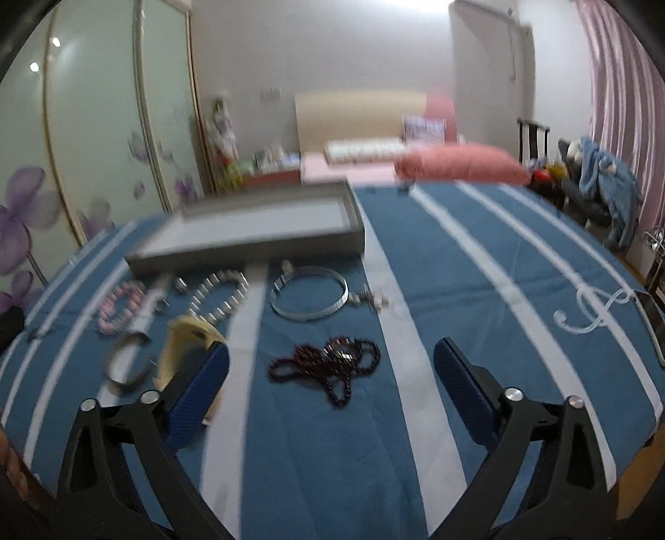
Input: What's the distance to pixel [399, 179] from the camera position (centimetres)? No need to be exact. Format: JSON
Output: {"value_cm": 147}
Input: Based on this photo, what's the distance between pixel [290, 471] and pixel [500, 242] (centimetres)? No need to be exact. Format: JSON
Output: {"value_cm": 35}
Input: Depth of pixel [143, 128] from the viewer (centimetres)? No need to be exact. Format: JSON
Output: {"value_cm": 108}
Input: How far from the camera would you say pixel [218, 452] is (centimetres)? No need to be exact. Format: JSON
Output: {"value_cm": 12}
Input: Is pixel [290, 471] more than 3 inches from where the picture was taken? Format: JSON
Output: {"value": true}
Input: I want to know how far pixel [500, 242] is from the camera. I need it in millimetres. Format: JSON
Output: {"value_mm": 292}
